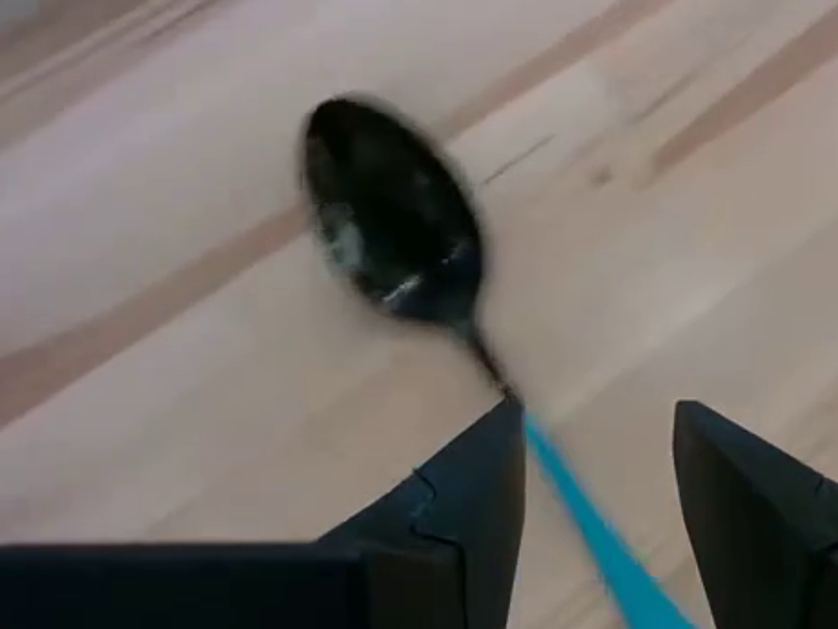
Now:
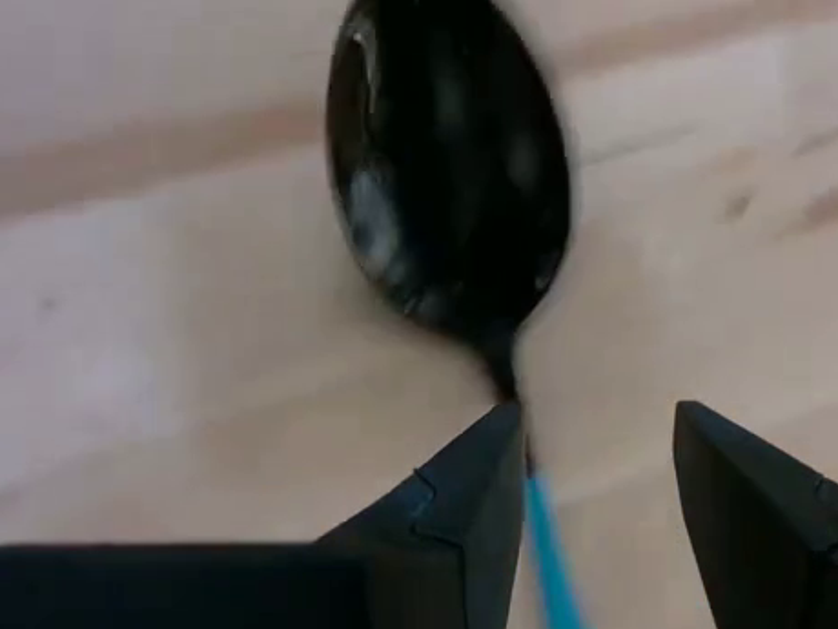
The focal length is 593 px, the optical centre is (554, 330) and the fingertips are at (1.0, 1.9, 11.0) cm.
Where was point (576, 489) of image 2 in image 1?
[561, 409]
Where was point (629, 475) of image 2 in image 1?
[600, 387]
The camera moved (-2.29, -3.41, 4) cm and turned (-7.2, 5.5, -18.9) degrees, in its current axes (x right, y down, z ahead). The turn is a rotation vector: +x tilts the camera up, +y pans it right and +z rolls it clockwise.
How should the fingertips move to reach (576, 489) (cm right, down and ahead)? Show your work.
Match in image 1: (561, 409)
Lens distortion: small
Corrected for the turn = (561, 409) rotated by (7.2, -5.5, 18.9) degrees = (491, 324)
Shift in y = 324 - 489 = -165 px
Pixels from centre = 324 - 330 = -6 px
Depth = (focal length · move down - pixels from centre · move ahead) / shift = (593 · (-3.41) - (-6) · 4) / (-165) = (-2022.13 - (-24)) / (-165) = -1998.13 / (-165) = 12.1 cm
Right of the camera = (x - centre x) · depth / focal length = (576 - 554) · 12.1 / 593 = 0.4 cm
Down from the camera = (y - centre y) · depth / focal length = (489 - 330) · 12.1 / 593 = 3.2 cm
From the fingertips = (right, down, depth) - fingertips = (0.4, 3.2, 12.1) - (1.0, 1.9, 11.0) = (-0.6, 1.3, 1.1) cm
Between the fingers? maybe
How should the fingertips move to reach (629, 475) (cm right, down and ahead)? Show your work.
Match in image 1: (600, 387)
Lens distortion: small
Corrected for the turn = (600, 387) rotated by (7.2, -5.5, 18.9) degrees = (535, 316)
Shift in y = 316 - 475 = -159 px
Pixels from centre = 316 - 330 = -14 px
Depth = (focal length · move down - pixels from centre · move ahead) / shift = (593 · (-3.41) - (-14) · 4) / (-159) = (-2022.13 - (-56)) / (-159) = -1966.13 / (-159) = 12.4 cm
Right of the camera = (x - centre x) · depth / focal length = (629 - 554) · 12.4 / 593 = 1.6 cm
Down from the camera = (y - centre y) · depth / focal length = (475 - 330) · 12.4 / 593 = 3.0 cm
From the fingertips = (right, down, depth) - fingertips = (1.6, 3.0, 12.4) - (1.0, 1.9, 11.0) = (0.6, 1.1, 1.4) cm
Between the fingers? maybe
